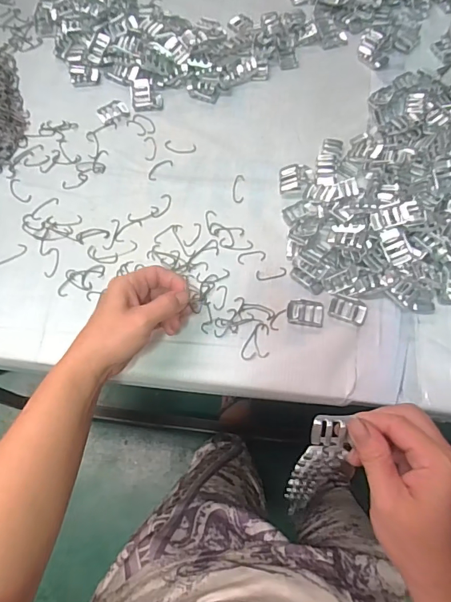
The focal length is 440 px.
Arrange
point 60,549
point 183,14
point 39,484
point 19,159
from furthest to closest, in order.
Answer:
point 60,549 > point 183,14 > point 19,159 > point 39,484

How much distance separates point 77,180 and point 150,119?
12.7cm

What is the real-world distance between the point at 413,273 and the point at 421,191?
10.2 centimetres

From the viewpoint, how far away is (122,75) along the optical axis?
0.59 meters

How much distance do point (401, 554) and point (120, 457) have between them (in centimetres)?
102.5

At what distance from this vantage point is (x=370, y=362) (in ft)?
1.44

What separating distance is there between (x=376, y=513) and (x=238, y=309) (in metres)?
0.24

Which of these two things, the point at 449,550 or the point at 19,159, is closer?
the point at 449,550

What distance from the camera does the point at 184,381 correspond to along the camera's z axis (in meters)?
0.45

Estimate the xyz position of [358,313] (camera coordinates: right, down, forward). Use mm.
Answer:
(139, 13, 457)

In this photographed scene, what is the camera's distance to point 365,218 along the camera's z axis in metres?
0.48

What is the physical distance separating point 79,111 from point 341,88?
0.35m

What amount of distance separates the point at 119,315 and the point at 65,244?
18.7cm

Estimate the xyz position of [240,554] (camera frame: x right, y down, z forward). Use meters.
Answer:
(0.015, 0.248, 0.427)

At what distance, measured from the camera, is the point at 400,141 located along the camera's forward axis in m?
0.53

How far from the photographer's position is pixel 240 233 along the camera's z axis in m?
0.50

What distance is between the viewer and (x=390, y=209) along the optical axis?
465 millimetres

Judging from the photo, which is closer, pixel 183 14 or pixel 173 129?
pixel 173 129

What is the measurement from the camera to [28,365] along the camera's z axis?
464 mm

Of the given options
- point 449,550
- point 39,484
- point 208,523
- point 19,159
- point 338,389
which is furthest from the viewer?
point 19,159

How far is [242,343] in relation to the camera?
453mm

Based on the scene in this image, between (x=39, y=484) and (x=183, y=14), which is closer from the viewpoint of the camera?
(x=39, y=484)

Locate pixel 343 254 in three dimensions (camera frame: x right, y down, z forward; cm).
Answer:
(12.6, -5.0, 46.6)
